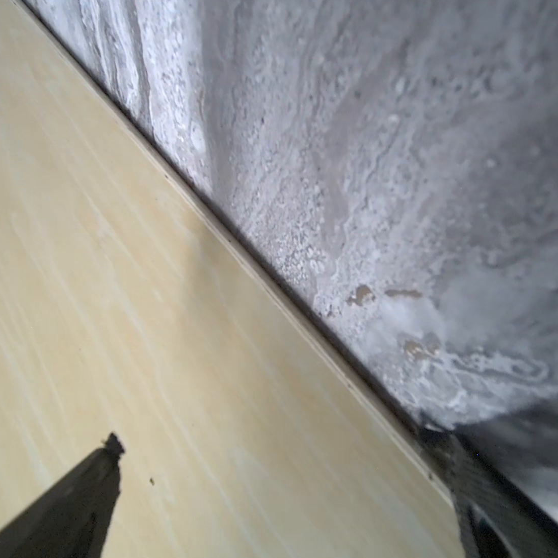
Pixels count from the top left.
How much lateral travel brings the tool tip in line with the pale wooden board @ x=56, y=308?
Left: 13.8 centimetres.
How far forward along the gripper's pointing direction does the pale wooden board sit relative to the gripper's fingertips?
11.0 centimetres.
